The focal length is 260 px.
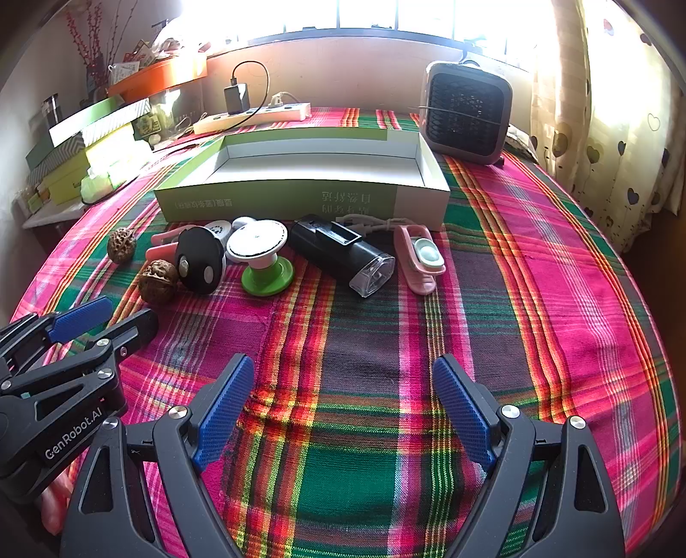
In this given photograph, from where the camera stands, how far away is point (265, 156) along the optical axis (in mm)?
286

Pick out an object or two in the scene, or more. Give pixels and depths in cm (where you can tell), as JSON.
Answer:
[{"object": "white cable", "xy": [373, 223]}, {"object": "plaid cloth", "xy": [536, 241], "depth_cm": 18.5}, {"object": "fan", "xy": [467, 114], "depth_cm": 24.1}, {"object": "power strip", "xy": [257, 118], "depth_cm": 41.9}, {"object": "black lamp", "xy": [339, 251], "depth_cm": 14.3}]

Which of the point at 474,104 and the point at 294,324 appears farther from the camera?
the point at 474,104

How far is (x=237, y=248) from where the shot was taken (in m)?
0.128

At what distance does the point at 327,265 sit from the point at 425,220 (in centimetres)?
8.2

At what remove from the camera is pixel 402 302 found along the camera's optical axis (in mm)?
144

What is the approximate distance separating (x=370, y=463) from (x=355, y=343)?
0.190 feet

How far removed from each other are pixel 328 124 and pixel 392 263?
37.5 cm

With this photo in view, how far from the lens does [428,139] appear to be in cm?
29.1

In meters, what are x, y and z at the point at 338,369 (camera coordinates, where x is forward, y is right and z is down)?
(0.119, -0.001, 0.038)

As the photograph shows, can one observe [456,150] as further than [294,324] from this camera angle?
Yes

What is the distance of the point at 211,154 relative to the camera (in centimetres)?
25.2

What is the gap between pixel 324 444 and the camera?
9.5 centimetres

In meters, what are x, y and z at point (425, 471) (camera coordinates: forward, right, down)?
(0.085, 0.034, 0.075)

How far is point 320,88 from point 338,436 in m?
0.700

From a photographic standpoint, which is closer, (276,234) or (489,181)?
(276,234)

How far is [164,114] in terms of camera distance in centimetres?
42.9

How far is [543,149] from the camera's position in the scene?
38.8 centimetres
